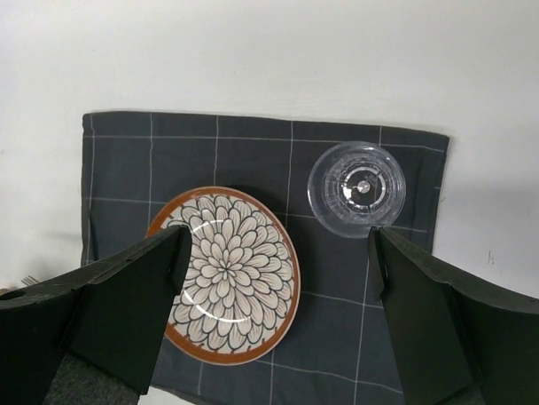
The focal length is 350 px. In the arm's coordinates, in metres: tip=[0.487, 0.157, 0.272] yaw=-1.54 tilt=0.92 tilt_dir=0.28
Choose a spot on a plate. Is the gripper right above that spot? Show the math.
Plate: at (233, 311)
Spot straight below the gripper: (356, 209)
Offset right in the picture ~ -0.148 m
Offset up in the picture ~ -0.128 m
Picture right, in the arm's axes = (cos(yaw), sin(yaw)) = (cos(-1.54), sin(-1.54)) = (0.031, -1.000)
Picture up, in the arm's axes = (-sin(yaw), cos(yaw)) = (1.000, 0.031)
Move = offset right * picture right + offset up * picture up = -0.148 * (0.031, -1.000) + (-0.128) * (1.000, 0.031) = (-0.133, 0.144) m
Target = tip + move = (0.487, 0.157) + (-0.133, 0.144) = (0.354, 0.301) m
Length of the move = sqrt((-0.133)**2 + 0.144**2) = 0.196 m
Lined up (within 0.02 m)? 0.196 >= 0.02, so no
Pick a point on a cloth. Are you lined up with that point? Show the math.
Cloth: at (144, 158)
Spot straight below the gripper: (356, 209)
Offset right in the picture ~ -0.279 m
Offset up in the picture ~ 0.062 m
Picture right, in the arm's axes = (cos(yaw), sin(yaw)) = (cos(-1.54), sin(-1.54)) = (0.031, -1.000)
Picture up, in the arm's axes = (-sin(yaw), cos(yaw)) = (1.000, 0.031)
Move = offset right * picture right + offset up * picture up = -0.279 * (0.031, -1.000) + 0.062 * (1.000, 0.031) = (0.053, 0.281) m
Target = tip + move = (0.487, 0.157) + (0.053, 0.281) = (0.540, 0.438) m
Length of the move = sqrt(0.053**2 + 0.281**2) = 0.286 m
Lined up (within 0.02 m)? 0.286 >= 0.02, so no
